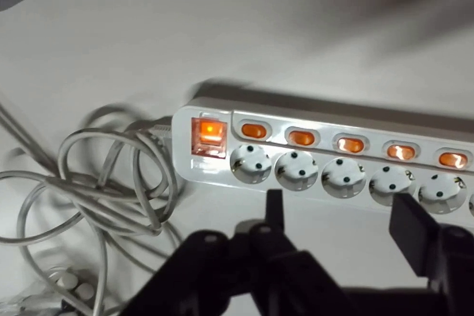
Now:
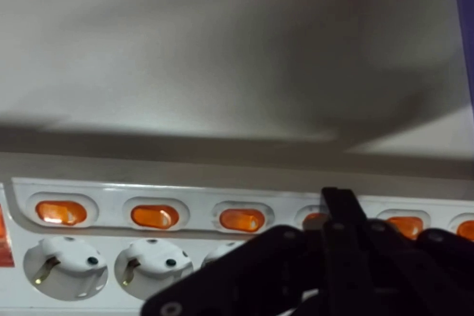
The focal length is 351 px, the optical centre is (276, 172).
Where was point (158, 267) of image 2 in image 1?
[294, 175]
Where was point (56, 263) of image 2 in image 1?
[239, 164]
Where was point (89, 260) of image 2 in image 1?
[256, 165]
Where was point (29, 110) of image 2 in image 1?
[237, 76]
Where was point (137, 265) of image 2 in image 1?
[283, 171]
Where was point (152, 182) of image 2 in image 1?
[303, 118]
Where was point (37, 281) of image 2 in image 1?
[233, 170]
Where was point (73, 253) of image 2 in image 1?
[249, 159]
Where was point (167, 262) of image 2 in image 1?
[300, 172]
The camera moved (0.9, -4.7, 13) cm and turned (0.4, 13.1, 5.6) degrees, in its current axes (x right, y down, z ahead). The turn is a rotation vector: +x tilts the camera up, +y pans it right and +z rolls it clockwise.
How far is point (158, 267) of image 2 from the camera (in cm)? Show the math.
Match in image 1: (294, 175)
Lens distortion: small
With the camera's turn undone = (294, 175) rotated by (-0.4, -13.1, -5.6) degrees = (214, 180)
Disparity in y = 180 - 267 = -87 px
Pixels from centre = 180 - 172 = 8 px
Depth = (focal length * move down - pixels from centre * move ahead) / disparity = (351 * (-4.7) - 8 * 13) / (-87) = (-1649.7 - 104) / (-87) = -1753.7 / (-87) = 20.2 cm
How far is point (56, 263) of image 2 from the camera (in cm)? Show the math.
Match in image 1: (239, 164)
Lens distortion: small
With the camera's turn undone = (239, 164) rotated by (-0.4, -13.1, -5.6) degrees = (154, 174)
Disparity in x = 154 - 56 = 98 px
Pixels from centre = 154 - 276 = -122 px
Depth = (focal length * move right - pixels from centre * move ahead) / disparity = (351 * 0.9 - (-122) * 13) / 98 = (315.9 - (-1586)) / 98 = 1901.9 / 98 = 19.4 cm
